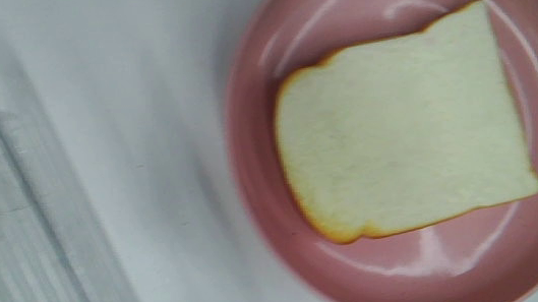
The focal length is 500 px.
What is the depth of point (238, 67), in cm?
24.7
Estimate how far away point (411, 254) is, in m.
0.29
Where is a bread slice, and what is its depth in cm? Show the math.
Pixel: (400, 132)
Endpoints: (282, 166), (511, 95)
Size in the image = √((511 - 282)² + (166 - 95)²) = 240 px
Actual size ≈ 12.5 cm
Depth = focal length × actual size / size in the image = 500 × 12.5 / 240 = 26.0 cm
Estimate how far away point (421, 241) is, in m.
0.29
